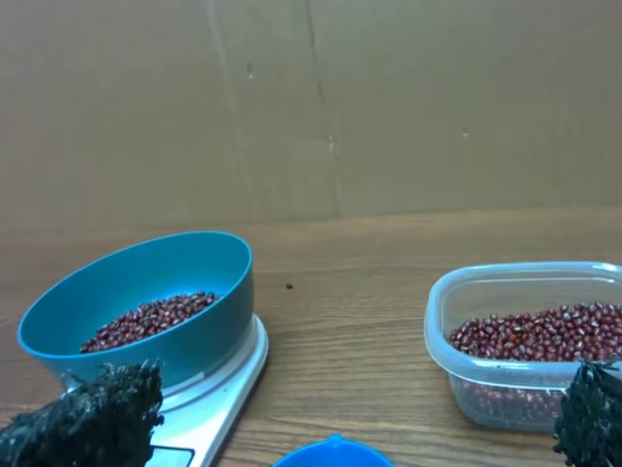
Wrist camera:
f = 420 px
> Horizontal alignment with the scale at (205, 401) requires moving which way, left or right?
Left!
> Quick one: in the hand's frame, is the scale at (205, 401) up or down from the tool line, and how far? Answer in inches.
Move the gripper 6.9 in down.
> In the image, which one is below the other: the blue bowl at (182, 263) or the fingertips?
The fingertips appear below the blue bowl at (182, 263) in the image.
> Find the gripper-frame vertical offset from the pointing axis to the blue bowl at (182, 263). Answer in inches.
It's 4.9 in down.
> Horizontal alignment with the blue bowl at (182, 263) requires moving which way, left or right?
Left!
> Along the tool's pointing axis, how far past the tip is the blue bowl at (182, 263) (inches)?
Roughly 11.0 in ahead of the tips.
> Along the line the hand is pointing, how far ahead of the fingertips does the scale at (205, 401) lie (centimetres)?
Roughly 15.9 cm ahead of the tips.
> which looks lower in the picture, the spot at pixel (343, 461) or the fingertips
The spot at pixel (343, 461) is lower in the picture.
